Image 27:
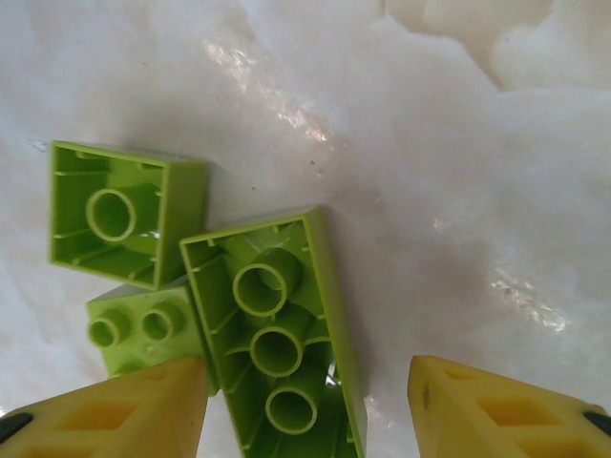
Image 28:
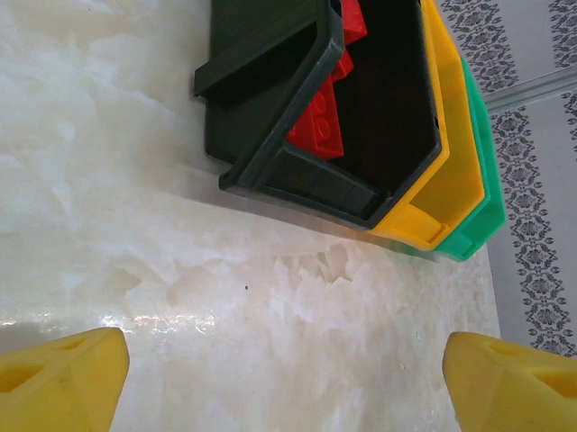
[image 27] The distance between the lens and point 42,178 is 0.119 m.
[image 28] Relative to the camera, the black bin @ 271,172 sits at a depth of 0.146 m.
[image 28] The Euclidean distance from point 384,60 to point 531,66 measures 0.679 m.
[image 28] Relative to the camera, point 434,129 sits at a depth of 0.202 m.
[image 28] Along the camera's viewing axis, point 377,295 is 0.287 m out.
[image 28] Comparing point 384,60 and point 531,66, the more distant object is point 531,66.
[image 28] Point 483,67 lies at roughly 0.709 m from the camera.
